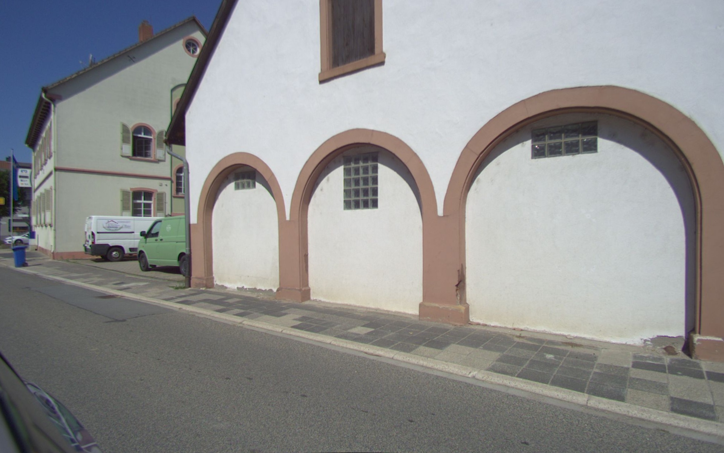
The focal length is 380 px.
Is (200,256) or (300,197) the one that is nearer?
(300,197)

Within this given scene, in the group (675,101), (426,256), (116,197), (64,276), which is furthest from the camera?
(116,197)

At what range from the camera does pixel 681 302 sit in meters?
4.40

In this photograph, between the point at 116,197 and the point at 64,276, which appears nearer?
the point at 64,276

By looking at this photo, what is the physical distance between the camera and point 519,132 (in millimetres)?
5462

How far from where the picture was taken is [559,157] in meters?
5.15

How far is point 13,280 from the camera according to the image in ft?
41.1

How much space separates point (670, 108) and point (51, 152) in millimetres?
25312

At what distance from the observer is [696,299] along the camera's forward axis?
4334mm

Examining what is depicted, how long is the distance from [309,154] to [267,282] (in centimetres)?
299

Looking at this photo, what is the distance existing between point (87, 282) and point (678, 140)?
1454 centimetres

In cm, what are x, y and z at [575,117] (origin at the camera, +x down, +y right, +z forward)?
(-141, 295, 506)

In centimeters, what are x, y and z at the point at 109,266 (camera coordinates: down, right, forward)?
(172, -1058, 1615)

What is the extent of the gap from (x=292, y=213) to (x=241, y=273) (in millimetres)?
2353

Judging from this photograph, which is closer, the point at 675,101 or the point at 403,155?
the point at 675,101

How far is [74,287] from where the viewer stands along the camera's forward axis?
10.8 meters

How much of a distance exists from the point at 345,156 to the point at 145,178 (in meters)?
19.0

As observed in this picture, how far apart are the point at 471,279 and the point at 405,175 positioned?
2.01 meters

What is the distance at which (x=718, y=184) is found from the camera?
13.2 feet

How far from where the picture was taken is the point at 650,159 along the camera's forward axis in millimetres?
4564

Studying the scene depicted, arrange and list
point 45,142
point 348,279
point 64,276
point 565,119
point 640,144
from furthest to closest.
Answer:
point 45,142 → point 64,276 → point 348,279 → point 565,119 → point 640,144

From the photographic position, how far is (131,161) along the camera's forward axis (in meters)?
21.4

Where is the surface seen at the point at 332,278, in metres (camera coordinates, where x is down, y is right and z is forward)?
(1.02, -0.46, 7.42)
